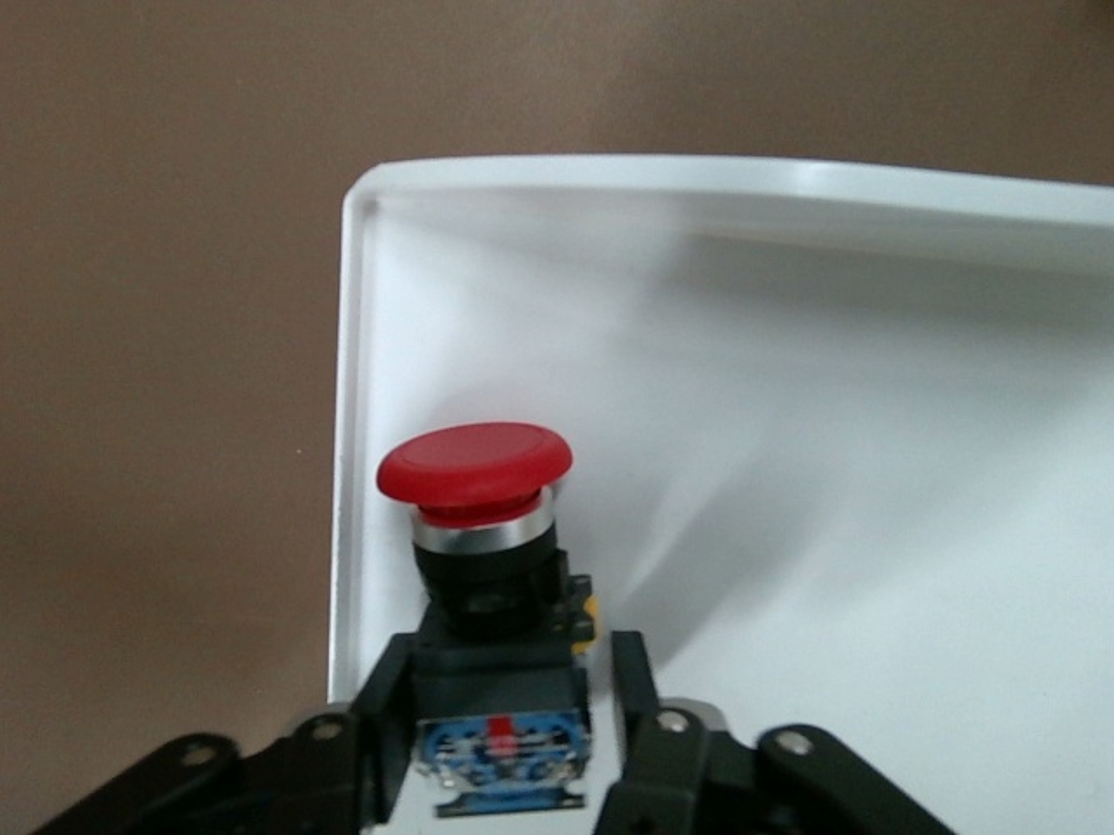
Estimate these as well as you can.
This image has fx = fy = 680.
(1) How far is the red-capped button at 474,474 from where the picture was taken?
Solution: ~5.0 in.
